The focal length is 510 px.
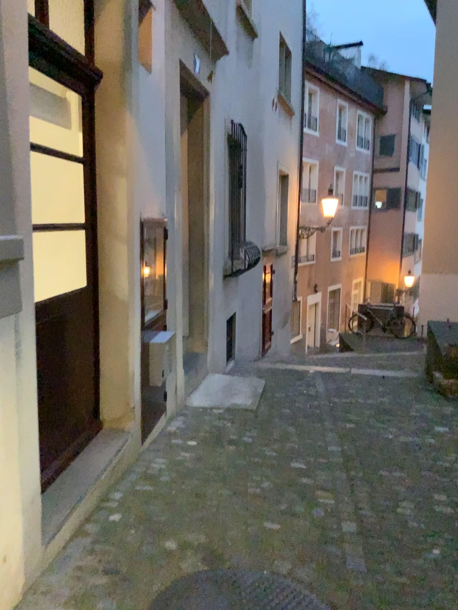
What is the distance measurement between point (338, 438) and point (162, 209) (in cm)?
213

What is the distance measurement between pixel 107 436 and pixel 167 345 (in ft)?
3.04

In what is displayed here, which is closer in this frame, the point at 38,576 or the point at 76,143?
the point at 38,576

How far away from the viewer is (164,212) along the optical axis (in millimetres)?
3727

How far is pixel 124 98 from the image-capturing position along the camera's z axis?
286cm

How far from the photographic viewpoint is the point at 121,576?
6.64ft

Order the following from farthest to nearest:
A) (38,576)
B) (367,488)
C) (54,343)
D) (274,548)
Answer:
(367,488)
(54,343)
(274,548)
(38,576)

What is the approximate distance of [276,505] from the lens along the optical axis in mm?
2703

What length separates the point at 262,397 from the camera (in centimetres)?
471

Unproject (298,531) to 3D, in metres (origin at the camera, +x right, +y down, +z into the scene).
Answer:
(0.34, 1.12, 2.44)

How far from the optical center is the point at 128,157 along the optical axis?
2930 millimetres

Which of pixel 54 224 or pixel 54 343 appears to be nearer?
pixel 54 343

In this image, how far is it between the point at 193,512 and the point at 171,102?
291cm

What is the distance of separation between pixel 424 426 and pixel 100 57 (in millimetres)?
3559

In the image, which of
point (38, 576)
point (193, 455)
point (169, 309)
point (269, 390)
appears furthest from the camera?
point (269, 390)

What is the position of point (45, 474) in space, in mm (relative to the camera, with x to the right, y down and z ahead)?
(-890, 857, 2480)

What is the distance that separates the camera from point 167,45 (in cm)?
372

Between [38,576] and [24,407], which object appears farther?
[38,576]

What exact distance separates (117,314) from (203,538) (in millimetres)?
1334

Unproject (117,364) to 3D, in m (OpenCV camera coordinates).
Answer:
(-0.67, 0.40, 3.06)

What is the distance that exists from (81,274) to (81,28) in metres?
1.41

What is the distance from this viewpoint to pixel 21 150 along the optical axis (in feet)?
5.07

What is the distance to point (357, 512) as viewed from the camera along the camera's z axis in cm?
267
